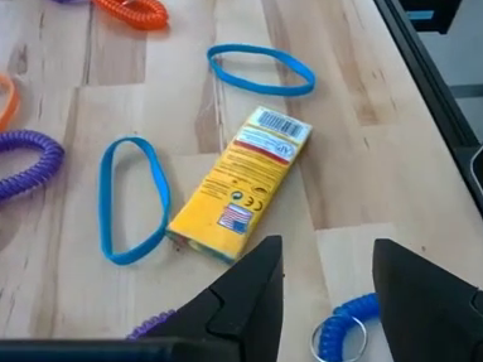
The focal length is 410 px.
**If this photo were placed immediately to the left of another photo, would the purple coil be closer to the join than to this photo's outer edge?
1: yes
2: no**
2

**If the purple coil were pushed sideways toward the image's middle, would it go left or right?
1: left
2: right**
2

